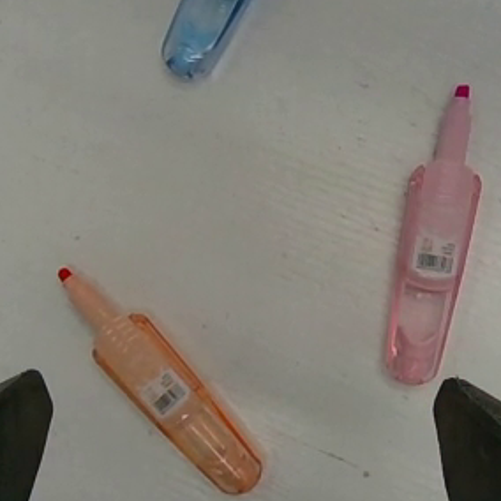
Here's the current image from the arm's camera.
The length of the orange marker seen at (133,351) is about 11.7 cm.
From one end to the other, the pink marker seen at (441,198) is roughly 11.6 cm.
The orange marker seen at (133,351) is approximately 2.5 cm in width.
